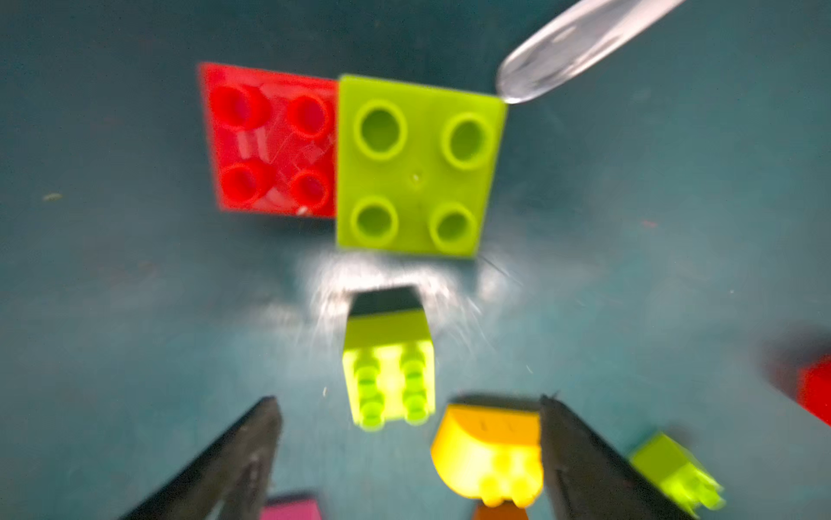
What planar move lines the claw up with the lime green square studded brick at pixel [420, 138], no forward motion (centimeters)? No need to be exact.
right by 0, up by 8
